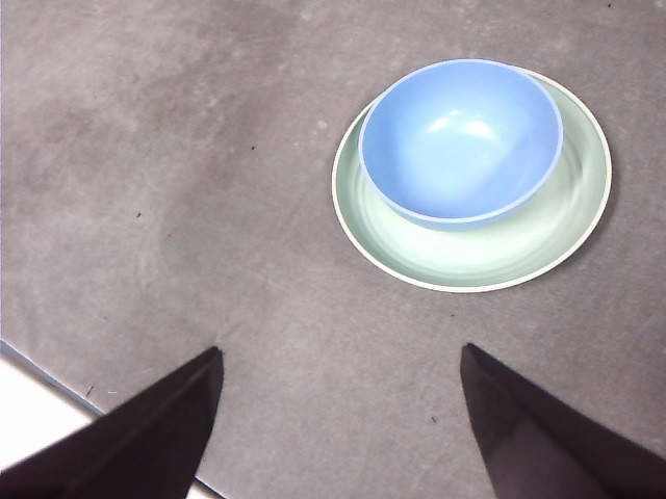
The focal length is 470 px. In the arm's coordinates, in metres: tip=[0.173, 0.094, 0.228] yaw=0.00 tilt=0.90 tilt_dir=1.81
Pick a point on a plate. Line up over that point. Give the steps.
Plate: pixel (489, 251)
Where the gripper would land: (430, 445)
Gap right in the picture: about 0.053 m
Gap up in the picture: about 0.129 m
Picture right, in the arm's axes = (cos(yaw), sin(yaw)) = (cos(0.00), sin(0.00)) = (1.000, 0.000)
Picture up, in the arm's axes = (-sin(yaw), cos(yaw)) = (0.000, 1.000)
Move = gap right * picture right + gap up * picture up = 0.053 * (1.000, 0.000) + 0.129 * (0.000, 1.000) = (0.053, 0.129) m
New position = tip + move = (0.173, 0.094) + (0.053, 0.129) = (0.226, 0.223) m
Distance to move = sqrt(0.053^2 + 0.129^2) = 0.139 m
Lined up to begin with (within 0.02 m)? 0.139 >= 0.02, so no
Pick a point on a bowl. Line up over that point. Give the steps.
Bowl: pixel (460, 140)
Where the gripper would land: (430, 445)
Gap right in the picture: about 0.044 m
Gap up in the picture: about 0.230 m
Picture right, in the arm's axes = (cos(yaw), sin(yaw)) = (cos(0.00), sin(0.00)) = (1.000, 0.000)
Picture up, in the arm's axes = (-sin(yaw), cos(yaw)) = (0.000, 1.000)
Move = gap right * picture right + gap up * picture up = 0.044 * (1.000, 0.000) + 0.230 * (0.000, 1.000) = (0.044, 0.230) m
New position = tip + move = (0.173, 0.094) + (0.044, 0.230) = (0.217, 0.324) m
Distance to move = sqrt(0.044^2 + 0.230^2) = 0.234 m
Lined up to begin with (within 0.02 m)? 0.234 >= 0.02, so no
